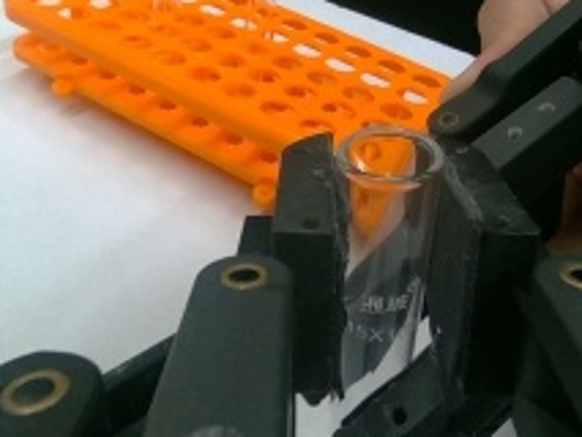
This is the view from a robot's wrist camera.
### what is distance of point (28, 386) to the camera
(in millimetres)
Depth: 63 millimetres.

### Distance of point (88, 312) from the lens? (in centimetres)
Estimated at 24 centimetres.

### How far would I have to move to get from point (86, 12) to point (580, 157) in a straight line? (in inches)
Approximately 11 inches.

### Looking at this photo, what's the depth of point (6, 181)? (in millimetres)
Estimated at 290 millimetres.

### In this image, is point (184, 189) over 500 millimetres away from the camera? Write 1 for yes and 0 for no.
0

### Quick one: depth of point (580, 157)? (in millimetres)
Point (580, 157) sits about 139 millimetres away.

